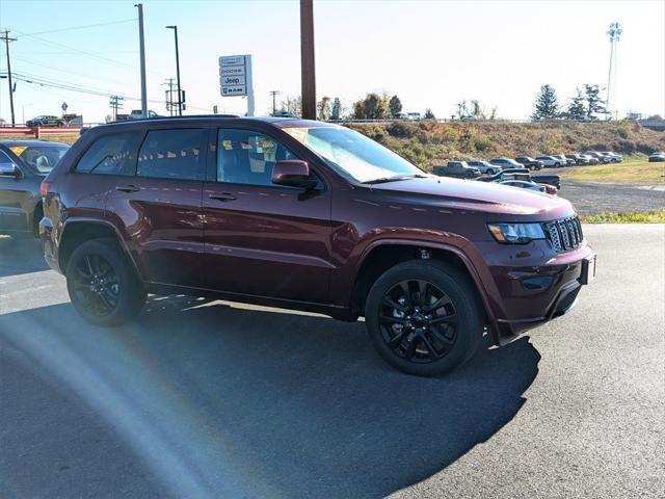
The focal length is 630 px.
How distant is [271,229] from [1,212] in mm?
7016

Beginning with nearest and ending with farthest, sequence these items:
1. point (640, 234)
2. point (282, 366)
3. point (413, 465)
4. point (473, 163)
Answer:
point (413, 465) → point (282, 366) → point (640, 234) → point (473, 163)

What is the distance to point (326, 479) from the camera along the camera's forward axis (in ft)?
10.2

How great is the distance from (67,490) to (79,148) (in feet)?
12.2

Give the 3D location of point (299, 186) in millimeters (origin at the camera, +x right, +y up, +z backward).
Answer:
(-243, 466, -4672)

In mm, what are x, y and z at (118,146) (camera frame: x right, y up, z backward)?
(-1932, 935, -5699)

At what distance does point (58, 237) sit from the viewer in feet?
19.5

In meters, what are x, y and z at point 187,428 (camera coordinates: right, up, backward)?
(-0.85, -1.05, -3.68)

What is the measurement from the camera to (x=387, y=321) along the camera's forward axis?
452cm

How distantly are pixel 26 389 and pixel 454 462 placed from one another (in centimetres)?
290

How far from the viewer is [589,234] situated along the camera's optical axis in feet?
39.5

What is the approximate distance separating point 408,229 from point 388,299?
0.55m

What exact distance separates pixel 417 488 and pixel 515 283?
1621 millimetres

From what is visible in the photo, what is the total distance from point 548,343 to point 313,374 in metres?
2.08

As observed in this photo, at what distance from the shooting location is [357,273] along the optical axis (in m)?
4.58

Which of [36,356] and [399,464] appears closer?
[399,464]

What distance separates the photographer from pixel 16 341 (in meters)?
5.35

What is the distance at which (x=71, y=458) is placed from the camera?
131 inches

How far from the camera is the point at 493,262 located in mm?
4133

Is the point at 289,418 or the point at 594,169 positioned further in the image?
the point at 594,169

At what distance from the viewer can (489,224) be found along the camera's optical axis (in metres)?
4.15

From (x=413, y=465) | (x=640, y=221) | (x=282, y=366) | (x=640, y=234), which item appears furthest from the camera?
(x=640, y=221)
